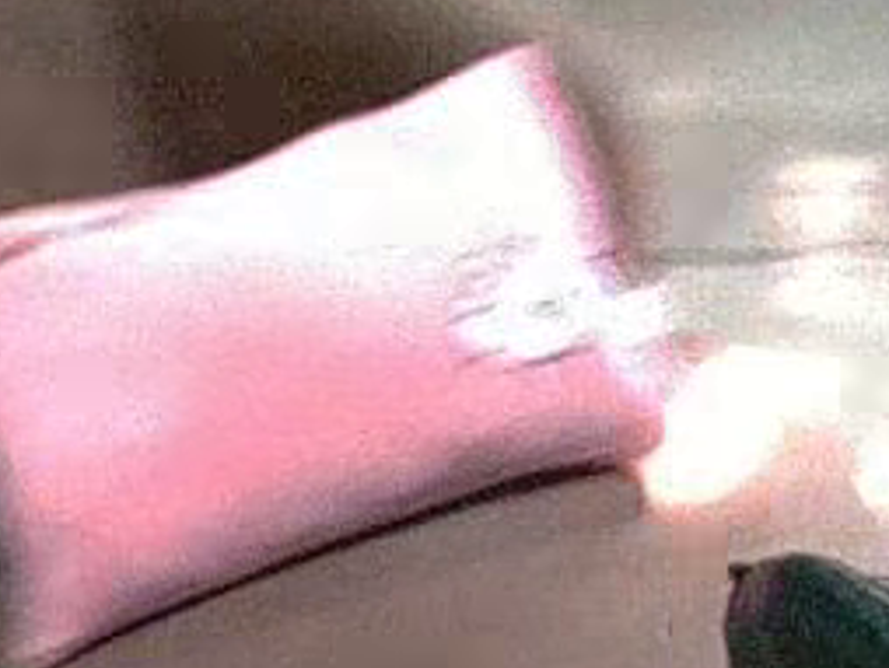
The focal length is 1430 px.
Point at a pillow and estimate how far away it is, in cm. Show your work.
Position in the image: (229, 372)
Endpoints: (232, 168), (342, 537)
Size in pixels = sqrt((342 - 232)^2 + (537 - 168)^2) = 385 px
Real size: about 21.4 cm
Depth = focal length * real size / size in pixels = 1430 * 21.4 / 385 = 79.5 cm
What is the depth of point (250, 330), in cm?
73.0
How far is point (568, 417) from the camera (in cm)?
74.6
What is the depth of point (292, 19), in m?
0.884
